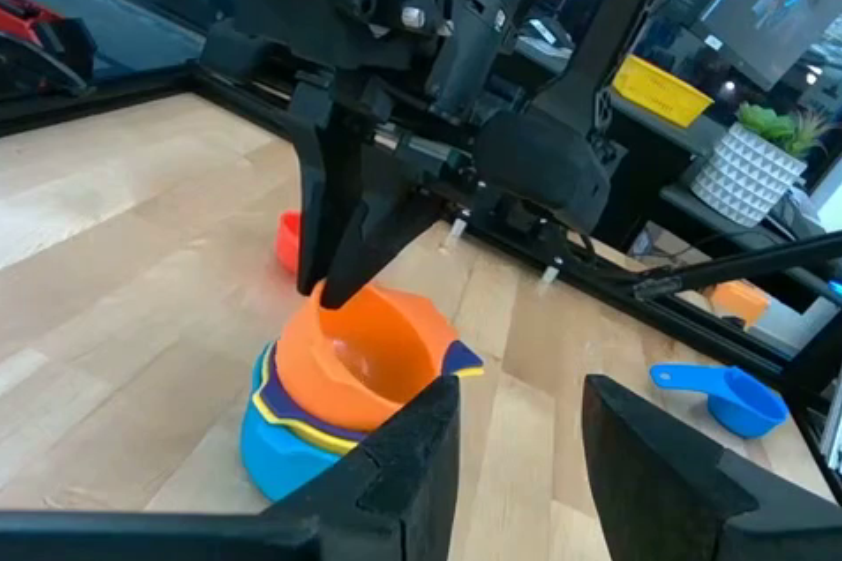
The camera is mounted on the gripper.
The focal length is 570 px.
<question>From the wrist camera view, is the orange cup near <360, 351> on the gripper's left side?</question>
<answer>yes</answer>
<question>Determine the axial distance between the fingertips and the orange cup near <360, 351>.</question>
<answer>I'd say 0.149m.</answer>
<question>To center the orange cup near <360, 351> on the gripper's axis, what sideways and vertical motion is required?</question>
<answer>Move the gripper 0.060m to the left and 0.062m down.</answer>
